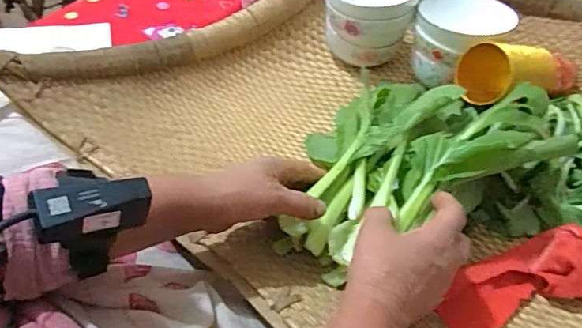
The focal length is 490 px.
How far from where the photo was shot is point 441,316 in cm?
44.0

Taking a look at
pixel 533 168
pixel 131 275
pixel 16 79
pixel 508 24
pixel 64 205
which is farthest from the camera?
pixel 508 24

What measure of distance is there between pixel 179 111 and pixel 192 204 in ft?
0.88

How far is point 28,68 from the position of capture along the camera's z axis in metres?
0.50

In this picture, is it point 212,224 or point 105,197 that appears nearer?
point 105,197

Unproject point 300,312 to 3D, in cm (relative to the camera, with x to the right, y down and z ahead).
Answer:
(0.8, 12.5, 41.5)

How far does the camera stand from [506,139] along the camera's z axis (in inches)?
17.40

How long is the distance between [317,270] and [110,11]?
26.46 inches

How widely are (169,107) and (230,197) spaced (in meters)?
0.27

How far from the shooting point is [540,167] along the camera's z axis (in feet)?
1.77

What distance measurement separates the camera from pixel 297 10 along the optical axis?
0.76 metres

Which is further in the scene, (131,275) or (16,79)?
(16,79)

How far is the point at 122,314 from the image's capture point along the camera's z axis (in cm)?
38.5

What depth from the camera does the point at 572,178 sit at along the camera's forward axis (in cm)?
56.2

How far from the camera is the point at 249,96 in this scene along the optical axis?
0.69 m

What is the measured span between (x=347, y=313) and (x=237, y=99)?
0.41 meters

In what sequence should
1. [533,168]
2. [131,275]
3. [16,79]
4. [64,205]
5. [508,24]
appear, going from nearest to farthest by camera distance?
[64,205] → [131,275] → [16,79] → [533,168] → [508,24]

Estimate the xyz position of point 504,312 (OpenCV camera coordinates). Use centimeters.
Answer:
(19.4, 13.5, 45.0)

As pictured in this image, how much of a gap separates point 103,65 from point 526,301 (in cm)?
51.2

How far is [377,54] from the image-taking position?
2.373 feet

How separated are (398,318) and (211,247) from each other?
195 mm

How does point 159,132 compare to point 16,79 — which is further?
point 159,132

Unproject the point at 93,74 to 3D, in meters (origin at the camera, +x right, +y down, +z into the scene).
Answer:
(-0.225, -0.102, 0.559)
